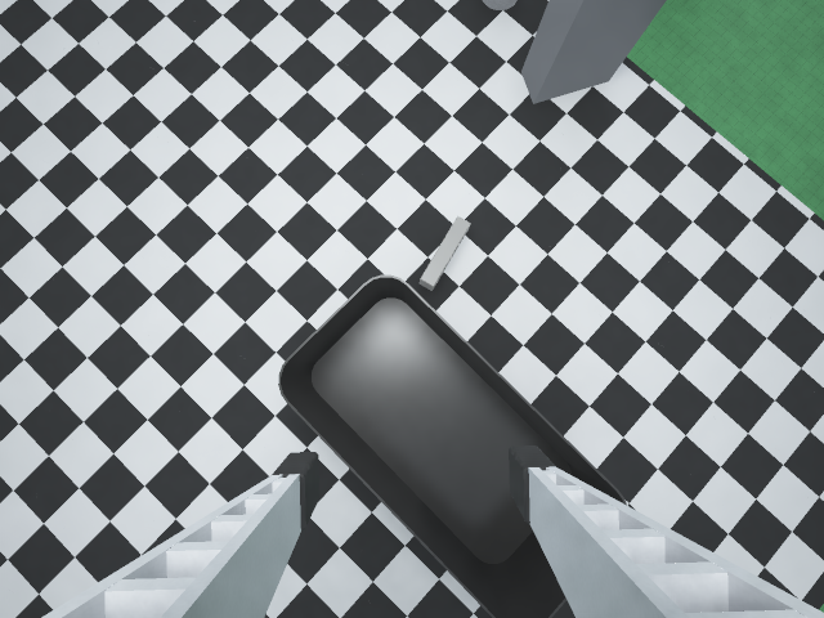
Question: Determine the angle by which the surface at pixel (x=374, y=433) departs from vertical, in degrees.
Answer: 90

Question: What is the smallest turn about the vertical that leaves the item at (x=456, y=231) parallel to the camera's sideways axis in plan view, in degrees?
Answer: 60

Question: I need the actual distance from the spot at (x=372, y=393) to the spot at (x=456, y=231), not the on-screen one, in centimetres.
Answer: 18.4

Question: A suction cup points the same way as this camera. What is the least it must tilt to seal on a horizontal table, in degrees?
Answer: 7

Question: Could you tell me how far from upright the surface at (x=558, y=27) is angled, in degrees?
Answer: 0

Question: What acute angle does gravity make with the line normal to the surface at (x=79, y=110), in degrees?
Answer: 0

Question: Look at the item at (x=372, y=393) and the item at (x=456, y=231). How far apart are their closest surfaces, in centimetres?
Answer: 2.3

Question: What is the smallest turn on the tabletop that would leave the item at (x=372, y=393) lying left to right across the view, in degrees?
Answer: 45

